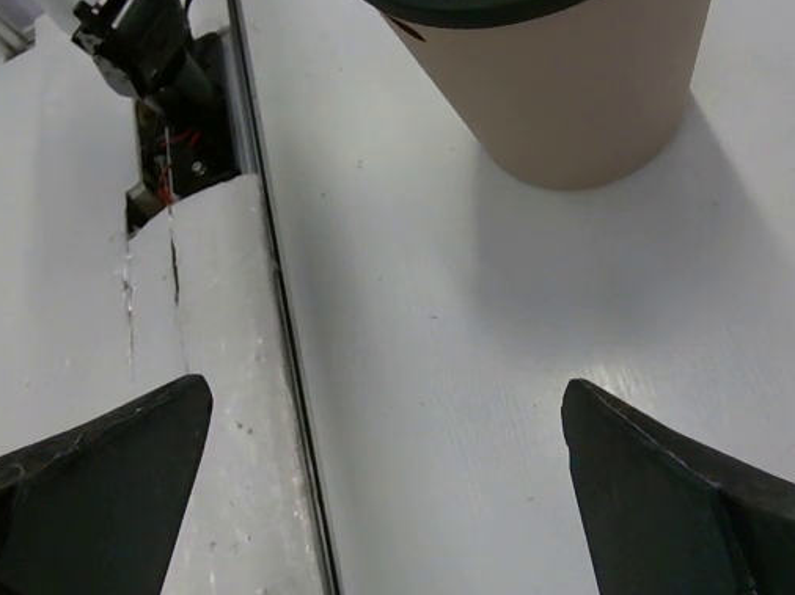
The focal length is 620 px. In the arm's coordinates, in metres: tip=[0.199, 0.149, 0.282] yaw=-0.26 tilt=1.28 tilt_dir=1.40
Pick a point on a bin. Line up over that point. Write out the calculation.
Bin: pixel (566, 83)
Spot straight below the gripper: (526, 505)
Error right in the picture ≈ 0.053 m
Error up in the picture ≈ 0.206 m
Picture right, in the arm's axes = (cos(yaw), sin(yaw)) = (cos(-0.26), sin(-0.26)) = (0.966, -0.257)
Picture up, in the arm's axes = (-sin(yaw), cos(yaw)) = (0.257, 0.966)
Move = error right × picture right + error up × picture up = 0.053 × (0.966, -0.257) + 0.206 × (0.257, 0.966) = (0.104, 0.185) m
Goal = tip + move = (0.199, 0.149) + (0.104, 0.185) = (0.303, 0.334) m
Length of the move = √(0.104² + 0.185²) = 0.212 m
Lined up before moving (within 0.02 m)? 0.212 ≥ 0.02, so no
